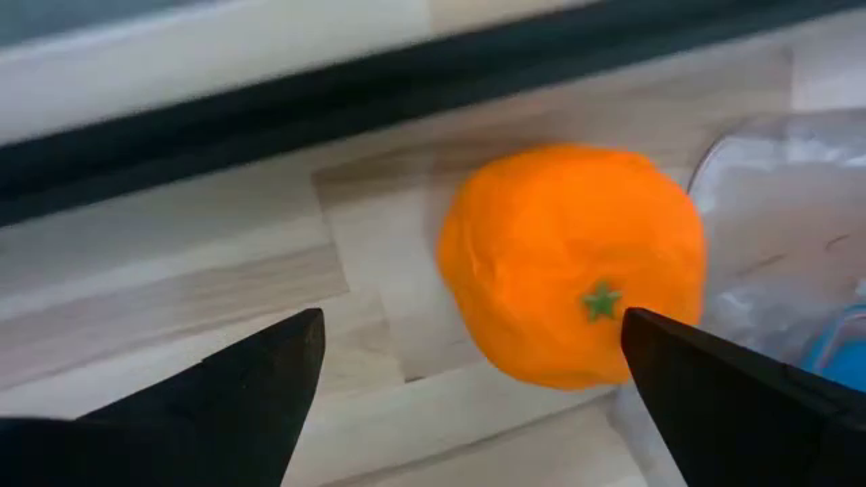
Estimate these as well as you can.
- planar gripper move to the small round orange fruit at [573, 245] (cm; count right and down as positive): (+2.5, -1.8)
